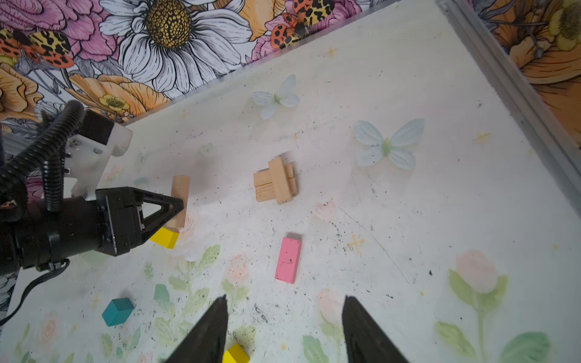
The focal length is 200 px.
I want to know the distance between the gripper fingertips and the pink block at (287, 265).
a. 4.7 centimetres
b. 22.2 centimetres
c. 13.2 centimetres
d. 7.9 centimetres
b.
